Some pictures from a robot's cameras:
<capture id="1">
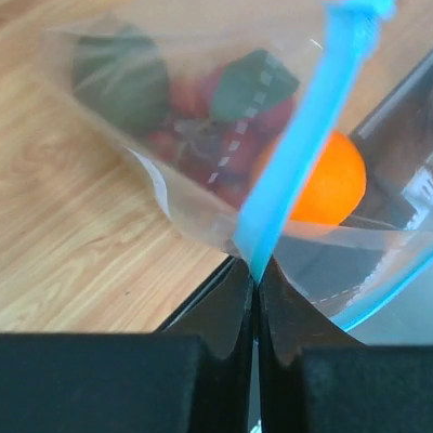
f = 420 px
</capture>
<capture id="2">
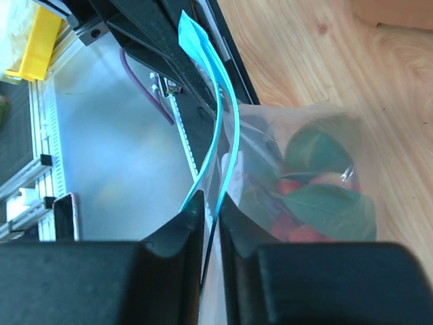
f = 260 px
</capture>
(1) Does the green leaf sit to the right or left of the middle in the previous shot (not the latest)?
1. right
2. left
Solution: 2
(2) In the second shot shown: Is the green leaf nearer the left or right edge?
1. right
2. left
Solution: 1
